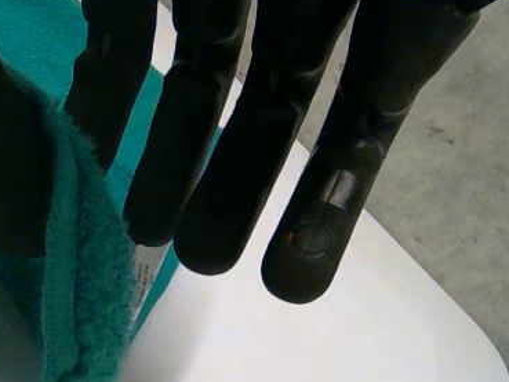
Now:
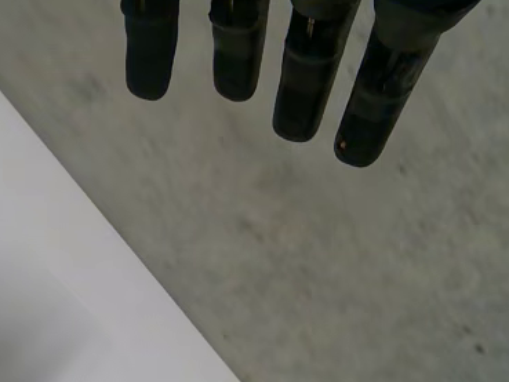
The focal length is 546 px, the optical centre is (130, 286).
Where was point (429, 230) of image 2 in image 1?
out of view
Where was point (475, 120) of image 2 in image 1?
out of view
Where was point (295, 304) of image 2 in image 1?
[490, 200]
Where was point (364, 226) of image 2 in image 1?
out of view
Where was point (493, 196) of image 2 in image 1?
out of view
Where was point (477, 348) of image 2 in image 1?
out of view
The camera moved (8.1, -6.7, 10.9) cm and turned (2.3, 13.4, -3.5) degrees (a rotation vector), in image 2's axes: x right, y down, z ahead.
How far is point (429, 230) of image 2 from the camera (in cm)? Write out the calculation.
In image 1: out of view, so can't triangulate
Estimated depth ≈ 49.9 cm
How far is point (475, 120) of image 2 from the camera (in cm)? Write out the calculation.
In image 1: out of view, so can't triangulate
Estimated depth ≈ 46.3 cm
